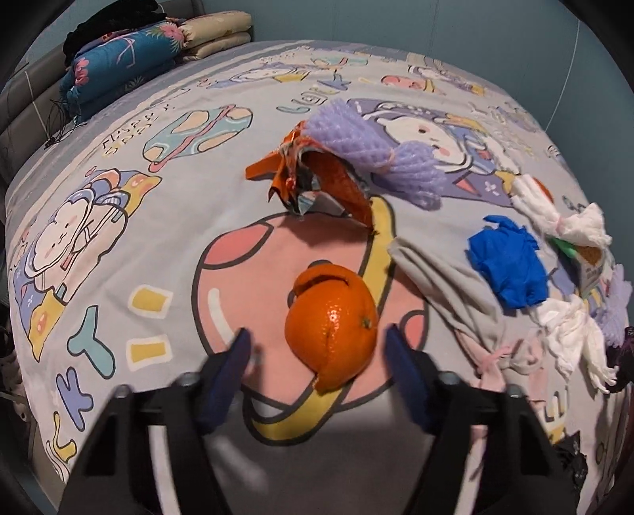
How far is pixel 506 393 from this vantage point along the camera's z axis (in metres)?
0.058

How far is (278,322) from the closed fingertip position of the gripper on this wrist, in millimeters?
24

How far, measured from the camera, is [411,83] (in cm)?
41.7

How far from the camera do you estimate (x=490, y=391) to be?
0.210ft

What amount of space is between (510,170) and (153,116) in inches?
25.86

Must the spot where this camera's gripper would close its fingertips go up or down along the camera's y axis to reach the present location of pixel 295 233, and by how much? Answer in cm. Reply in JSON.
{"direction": "up", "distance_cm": 6.1}

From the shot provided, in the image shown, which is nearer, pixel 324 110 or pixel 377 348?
pixel 377 348

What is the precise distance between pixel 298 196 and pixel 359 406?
0.126m

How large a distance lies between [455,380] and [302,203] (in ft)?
0.408

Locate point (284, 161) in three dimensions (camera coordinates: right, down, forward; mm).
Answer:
(-22, -73, 154)

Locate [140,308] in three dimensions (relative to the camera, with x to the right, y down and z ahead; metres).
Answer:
(-0.123, 0.028, 0.136)

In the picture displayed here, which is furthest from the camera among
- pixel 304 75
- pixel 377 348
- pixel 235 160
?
pixel 304 75

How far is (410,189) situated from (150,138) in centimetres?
39.6

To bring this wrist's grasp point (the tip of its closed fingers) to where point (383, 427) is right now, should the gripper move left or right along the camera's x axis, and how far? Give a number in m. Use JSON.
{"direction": "right", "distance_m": 0.035}

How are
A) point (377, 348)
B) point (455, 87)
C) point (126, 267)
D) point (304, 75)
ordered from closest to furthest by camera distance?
point (377, 348), point (126, 267), point (304, 75), point (455, 87)

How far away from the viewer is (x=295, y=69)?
18.05 inches

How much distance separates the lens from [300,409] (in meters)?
0.112

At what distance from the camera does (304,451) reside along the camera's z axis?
0.099 meters

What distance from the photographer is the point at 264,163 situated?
0.677 feet

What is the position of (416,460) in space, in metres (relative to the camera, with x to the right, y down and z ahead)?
(0.053, 0.103, 0.092)

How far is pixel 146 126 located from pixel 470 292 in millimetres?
550

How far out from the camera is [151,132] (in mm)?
300

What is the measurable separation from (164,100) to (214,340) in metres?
0.632

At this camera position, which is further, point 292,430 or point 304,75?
point 304,75

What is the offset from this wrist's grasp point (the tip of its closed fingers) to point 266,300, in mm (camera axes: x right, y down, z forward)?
(-30, -16, 15)

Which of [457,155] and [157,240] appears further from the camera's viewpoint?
[457,155]

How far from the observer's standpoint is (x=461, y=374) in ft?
0.387
